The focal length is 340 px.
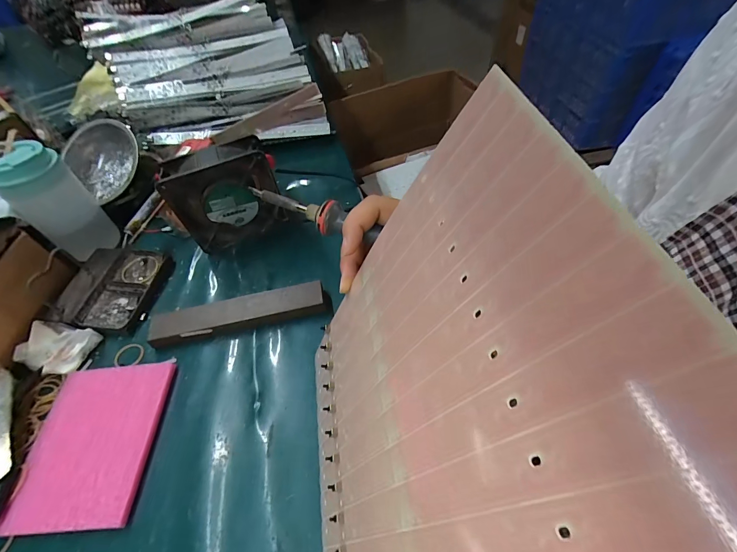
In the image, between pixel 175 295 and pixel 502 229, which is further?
pixel 175 295

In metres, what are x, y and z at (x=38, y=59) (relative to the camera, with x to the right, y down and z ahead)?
(-1.038, -0.680, 1.080)

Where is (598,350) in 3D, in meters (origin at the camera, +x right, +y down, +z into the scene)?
(0.062, 0.020, 0.092)

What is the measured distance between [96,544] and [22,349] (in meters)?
0.23

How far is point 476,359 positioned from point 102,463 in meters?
0.34

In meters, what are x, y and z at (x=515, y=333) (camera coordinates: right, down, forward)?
(0.050, 0.020, 0.117)

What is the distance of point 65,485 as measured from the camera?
11.44 inches

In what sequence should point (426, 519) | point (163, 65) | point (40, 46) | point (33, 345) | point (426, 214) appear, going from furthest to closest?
point (40, 46) → point (163, 65) → point (33, 345) → point (426, 214) → point (426, 519)

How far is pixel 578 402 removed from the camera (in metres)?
0.09

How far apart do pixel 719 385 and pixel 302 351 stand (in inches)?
12.85

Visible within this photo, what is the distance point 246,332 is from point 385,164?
2.009 feet

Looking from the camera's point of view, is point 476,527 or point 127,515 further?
point 127,515

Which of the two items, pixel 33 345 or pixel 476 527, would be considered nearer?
pixel 476 527

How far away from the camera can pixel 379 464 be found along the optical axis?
0.595 feet

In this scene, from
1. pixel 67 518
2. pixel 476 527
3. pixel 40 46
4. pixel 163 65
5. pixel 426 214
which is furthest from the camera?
pixel 40 46

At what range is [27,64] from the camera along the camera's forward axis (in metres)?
1.09

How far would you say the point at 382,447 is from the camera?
181mm

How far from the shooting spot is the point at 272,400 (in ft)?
1.08

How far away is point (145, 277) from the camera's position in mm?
433

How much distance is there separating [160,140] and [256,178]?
0.904 ft

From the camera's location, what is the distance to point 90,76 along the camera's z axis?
0.68m

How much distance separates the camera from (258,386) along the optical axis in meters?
0.34

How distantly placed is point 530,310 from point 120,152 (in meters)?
0.64
